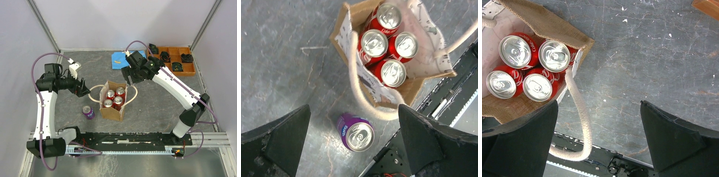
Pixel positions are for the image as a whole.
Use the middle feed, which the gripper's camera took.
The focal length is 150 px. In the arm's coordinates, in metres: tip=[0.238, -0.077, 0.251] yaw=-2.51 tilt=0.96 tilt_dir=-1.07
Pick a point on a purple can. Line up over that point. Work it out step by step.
Purple can: at (358, 133)
Where the gripper would land: (336, 101)
Offset right in the image ≈ 0.033 m
Offset up in the image ≈ -0.055 m
Image right, in the arm's axes = (cos(yaw), sin(yaw)) = (cos(-2.51), sin(-2.51)) = (-0.807, -0.590)
Image up, in the arm's axes = (-sin(yaw), cos(yaw)) = (0.590, -0.807)
Move = offset right × image right + offset up × image up = 0.033 × (-0.807, -0.590) + (-0.055) × (0.590, -0.807) = (-0.059, 0.025) m
Goal = tip + move = (0.238, -0.077) + (-0.059, 0.025) = (0.179, -0.052) m
Distance to move = √((-0.059)² + 0.025²) = 0.064 m
Lined up to begin with (within 0.02 m)? 0.064 ≥ 0.02, so no
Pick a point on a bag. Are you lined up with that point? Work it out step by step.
Bag: at (412, 89)
Where the gripper would land: (336, 101)
Offset right in the image ≈ 0.130 m
Offset up in the image ≈ 0.024 m
Image right, in the arm's axes = (cos(yaw), sin(yaw)) = (cos(-2.51), sin(-2.51)) = (-0.807, -0.590)
Image up, in the arm's axes = (-sin(yaw), cos(yaw)) = (0.590, -0.807)
Move = offset right × image right + offset up × image up = 0.130 × (-0.807, -0.590) + 0.024 × (0.590, -0.807) = (-0.091, -0.096) m
Goal = tip + move = (0.238, -0.077) + (-0.091, -0.096) = (0.147, -0.173) m
Distance to move = √((-0.091)² + (-0.096)²) = 0.132 m
Lined up (within 0.02 m)? 0.132 ≥ 0.02, so no
